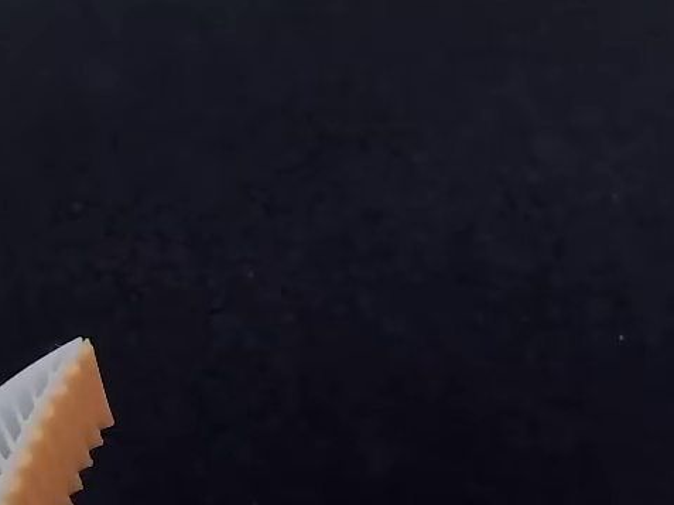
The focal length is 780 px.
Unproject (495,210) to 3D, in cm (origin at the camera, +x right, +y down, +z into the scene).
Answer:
(4.4, -1.2, 21.5)

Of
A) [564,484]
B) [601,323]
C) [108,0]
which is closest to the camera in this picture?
[564,484]

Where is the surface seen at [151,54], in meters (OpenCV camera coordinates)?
(-0.064, -0.066, 0.249)

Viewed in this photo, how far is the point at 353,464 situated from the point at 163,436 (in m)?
0.047

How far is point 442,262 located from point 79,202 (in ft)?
0.350

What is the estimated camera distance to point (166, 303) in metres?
0.201

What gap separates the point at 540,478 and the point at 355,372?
0.173 ft

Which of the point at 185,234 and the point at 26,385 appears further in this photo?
the point at 185,234

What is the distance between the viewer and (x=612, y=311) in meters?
0.198

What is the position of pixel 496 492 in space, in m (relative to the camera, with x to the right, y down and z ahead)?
(0.037, 0.057, 0.174)

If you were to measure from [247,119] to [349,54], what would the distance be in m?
0.042

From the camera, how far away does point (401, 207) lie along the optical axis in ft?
0.708

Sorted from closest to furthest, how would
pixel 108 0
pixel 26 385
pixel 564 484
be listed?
1. pixel 26 385
2. pixel 564 484
3. pixel 108 0

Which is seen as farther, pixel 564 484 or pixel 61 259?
pixel 61 259

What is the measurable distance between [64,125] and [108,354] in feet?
0.274

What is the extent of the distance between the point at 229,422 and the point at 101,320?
0.150 feet

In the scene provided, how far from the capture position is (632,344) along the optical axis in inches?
7.59

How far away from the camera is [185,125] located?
0.233m

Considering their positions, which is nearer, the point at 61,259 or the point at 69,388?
the point at 69,388

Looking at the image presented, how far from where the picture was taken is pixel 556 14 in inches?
10.18

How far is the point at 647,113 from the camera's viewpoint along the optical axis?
0.235m

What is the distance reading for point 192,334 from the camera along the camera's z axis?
0.645 ft

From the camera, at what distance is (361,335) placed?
196 millimetres
